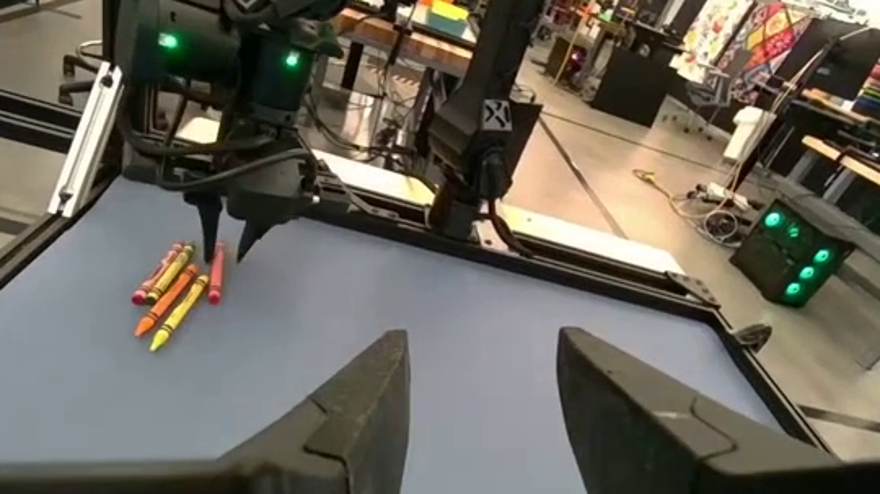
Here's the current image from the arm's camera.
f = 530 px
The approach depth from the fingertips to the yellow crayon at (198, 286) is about three hundred two millimetres.
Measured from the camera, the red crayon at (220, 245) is four hundred eighty-six millimetres away.
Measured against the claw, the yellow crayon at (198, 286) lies left.
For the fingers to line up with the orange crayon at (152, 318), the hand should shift two hundred twelve millimetres to the left.
